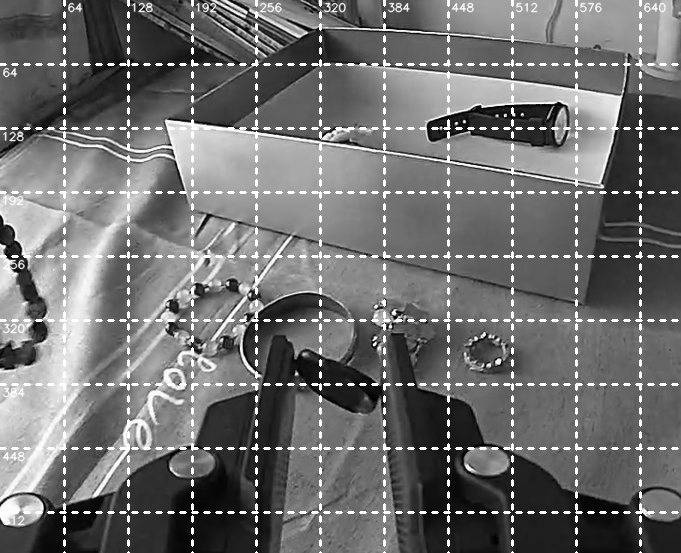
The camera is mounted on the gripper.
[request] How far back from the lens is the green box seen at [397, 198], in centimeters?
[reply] 30.3 cm.
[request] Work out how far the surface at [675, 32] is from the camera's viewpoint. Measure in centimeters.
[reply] 48.4 cm.
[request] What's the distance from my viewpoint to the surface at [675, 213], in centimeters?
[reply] 33.1 cm.
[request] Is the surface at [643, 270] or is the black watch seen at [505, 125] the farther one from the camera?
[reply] The black watch seen at [505, 125].
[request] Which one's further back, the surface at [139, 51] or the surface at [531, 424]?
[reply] The surface at [139, 51].
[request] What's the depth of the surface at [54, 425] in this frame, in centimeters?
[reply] 26.3 cm.
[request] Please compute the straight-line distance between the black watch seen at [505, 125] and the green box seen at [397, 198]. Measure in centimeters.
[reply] 16.5 cm.
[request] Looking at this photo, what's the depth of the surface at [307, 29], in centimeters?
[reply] 58.3 cm.
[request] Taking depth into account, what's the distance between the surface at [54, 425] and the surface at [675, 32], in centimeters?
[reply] 63.0 cm.
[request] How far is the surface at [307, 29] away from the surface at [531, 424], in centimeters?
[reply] 49.2 cm.
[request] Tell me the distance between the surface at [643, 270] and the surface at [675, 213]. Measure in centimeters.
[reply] 6.6 cm.
